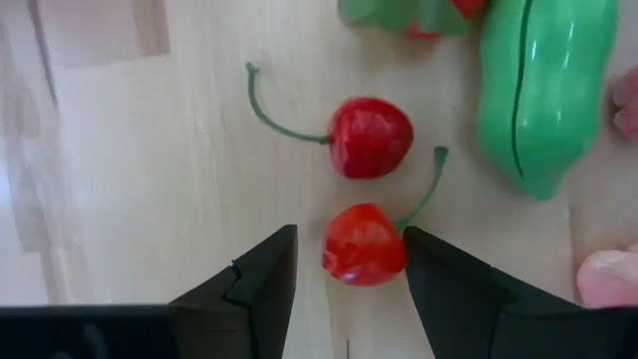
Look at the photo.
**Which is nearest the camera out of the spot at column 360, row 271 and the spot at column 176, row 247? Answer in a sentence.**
Of the spot at column 360, row 271 and the spot at column 176, row 247, nearest the camera position is the spot at column 360, row 271.

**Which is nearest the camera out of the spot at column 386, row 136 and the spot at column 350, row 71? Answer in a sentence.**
Of the spot at column 386, row 136 and the spot at column 350, row 71, nearest the camera position is the spot at column 386, row 136.

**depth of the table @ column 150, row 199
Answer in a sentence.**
Relative to the camera, the table @ column 150, row 199 sits at a depth of 11.4 centimeters.

